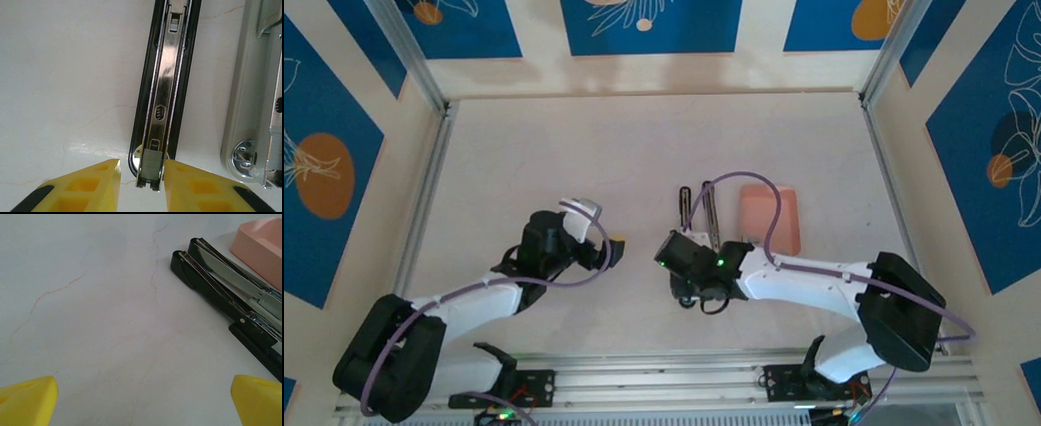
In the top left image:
For the staples at column 152, row 171, the width is 1.2 centimeters.
The object referred to as the staples at column 152, row 171 is roughly 2.0 centimeters long.
Along the camera's viewing axis, the staples at column 152, row 171 is 10.8 centimeters out.
